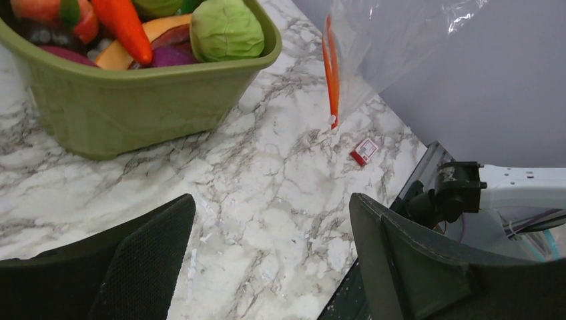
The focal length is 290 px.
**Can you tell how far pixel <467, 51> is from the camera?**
Approx. 26.0 inches.

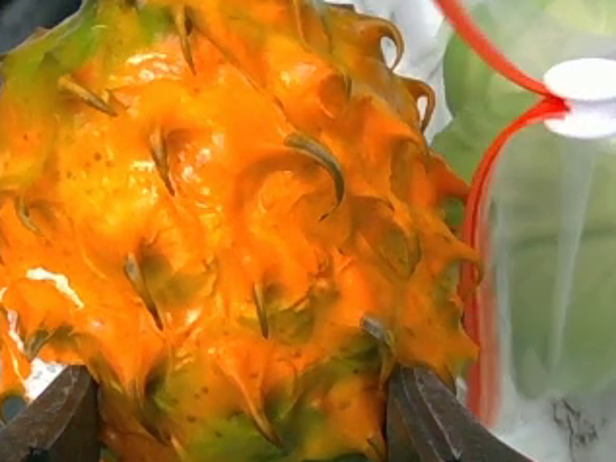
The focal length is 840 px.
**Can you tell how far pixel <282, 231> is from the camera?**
Approx. 5.2 inches.

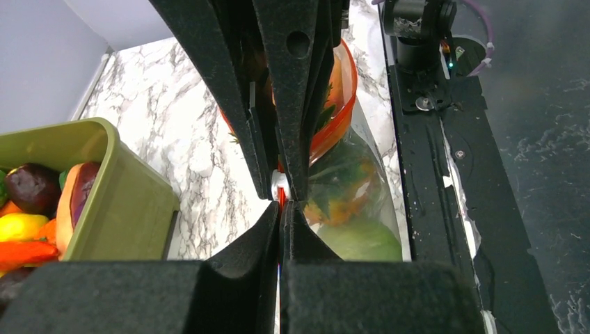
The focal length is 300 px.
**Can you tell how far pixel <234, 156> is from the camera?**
Approx. 20.4 inches.

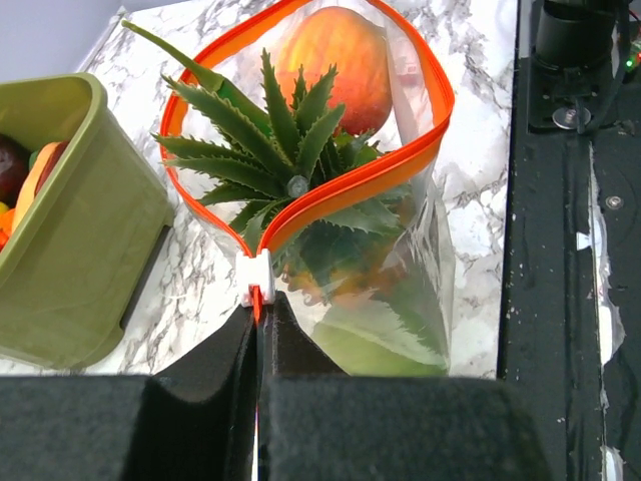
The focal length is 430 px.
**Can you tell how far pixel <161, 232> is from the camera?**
Approx. 19.6 inches.

